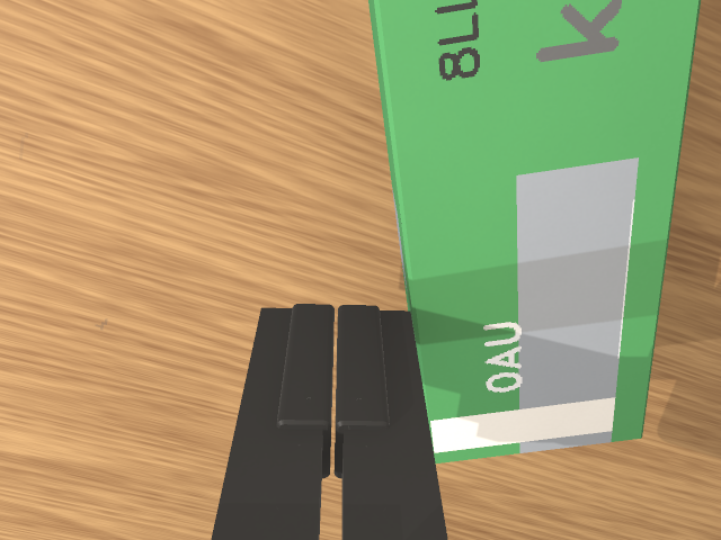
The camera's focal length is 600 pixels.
Which is further off, point (77, 379) or the box at (533, 208)?
Point (77, 379).
How far away does point (558, 185) sit from the point where this was shot in inches? No need to be exact.
4 inches.
Of point (127, 505) and point (420, 98), which sits deeper in the scene?
Point (127, 505).
From the camera, how far is point (41, 285) in inches? No need to be exact.
7 inches.
How far off is point (486, 178) from whoever took this picture in inches? No need to be exact.
4 inches.
